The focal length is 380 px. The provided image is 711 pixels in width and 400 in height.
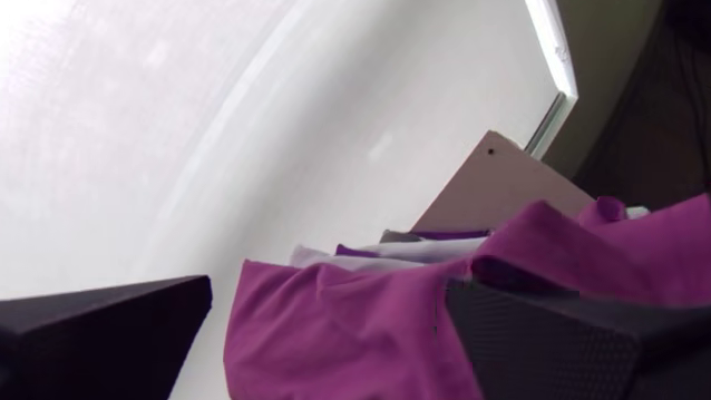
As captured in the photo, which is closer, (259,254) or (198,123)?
(198,123)

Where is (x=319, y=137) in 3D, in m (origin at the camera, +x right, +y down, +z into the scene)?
(-0.041, -0.071, 0.432)

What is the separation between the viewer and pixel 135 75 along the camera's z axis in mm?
274

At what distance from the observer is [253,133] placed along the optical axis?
14.99 inches

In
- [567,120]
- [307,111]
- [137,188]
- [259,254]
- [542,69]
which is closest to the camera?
[137,188]

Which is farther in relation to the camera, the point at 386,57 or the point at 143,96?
the point at 386,57

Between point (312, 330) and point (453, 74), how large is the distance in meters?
0.414

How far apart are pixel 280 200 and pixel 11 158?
30.3 centimetres

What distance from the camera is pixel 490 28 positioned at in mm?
504

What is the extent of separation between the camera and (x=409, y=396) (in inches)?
6.98

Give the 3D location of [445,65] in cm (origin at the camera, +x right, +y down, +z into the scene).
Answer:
(12.4, -18.2, 48.8)

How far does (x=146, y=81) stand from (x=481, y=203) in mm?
352

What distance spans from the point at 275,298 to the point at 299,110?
0.708 ft

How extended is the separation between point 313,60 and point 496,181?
232mm

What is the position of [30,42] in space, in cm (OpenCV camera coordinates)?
(-25.0, -12.1, 19.7)

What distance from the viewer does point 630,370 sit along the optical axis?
40mm

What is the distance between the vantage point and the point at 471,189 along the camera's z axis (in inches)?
16.12

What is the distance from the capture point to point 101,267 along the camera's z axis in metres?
0.350

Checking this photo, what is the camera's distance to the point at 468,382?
0.534 ft

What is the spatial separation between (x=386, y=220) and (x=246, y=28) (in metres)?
0.363

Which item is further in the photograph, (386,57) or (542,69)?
(542,69)

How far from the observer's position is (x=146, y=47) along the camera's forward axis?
266 millimetres

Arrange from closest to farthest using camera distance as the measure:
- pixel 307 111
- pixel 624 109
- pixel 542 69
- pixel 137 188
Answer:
pixel 137 188 < pixel 307 111 < pixel 542 69 < pixel 624 109
